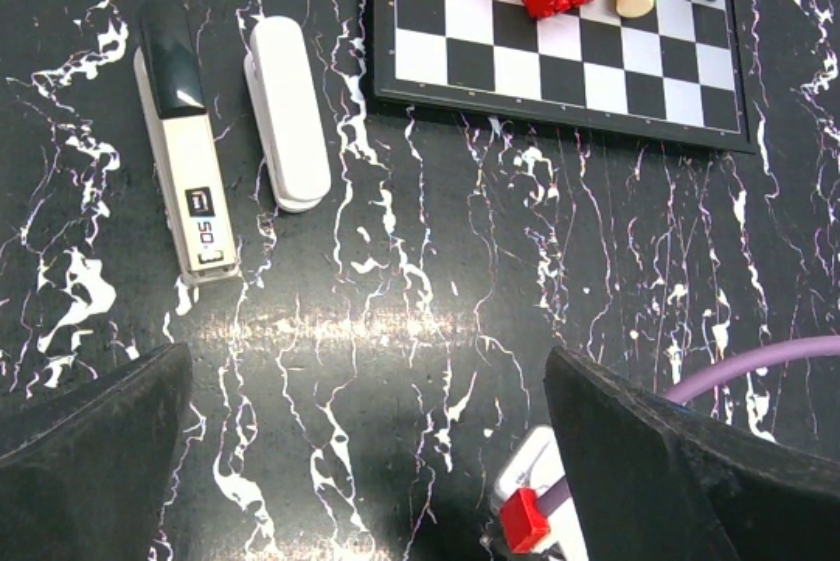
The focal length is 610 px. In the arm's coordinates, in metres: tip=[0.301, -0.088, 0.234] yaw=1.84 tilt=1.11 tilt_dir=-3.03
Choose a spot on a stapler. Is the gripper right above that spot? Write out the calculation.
Stapler: pixel (187, 174)
Spot straight below the gripper: (253, 394)
Error right in the image ≈ -0.046 m
Error up in the image ≈ 0.111 m
Image right, in the arm's axes = (cos(yaw), sin(yaw)) = (cos(1.84), sin(1.84)) = (-0.266, 0.964)
Image up, in the arm's axes = (-sin(yaw), cos(yaw)) = (-0.964, -0.266)
Move = error right × image right + error up × image up = -0.046 × (-0.266, 0.964) + 0.111 × (-0.964, -0.266) = (-0.095, -0.074) m
Goal = tip + move = (0.301, -0.088) + (-0.095, -0.074) = (0.206, -0.162) m
Length of the move = √((-0.095)² + (-0.074)²) = 0.120 m
Lined up (within 0.02 m)? 0.120 ≥ 0.02, so no
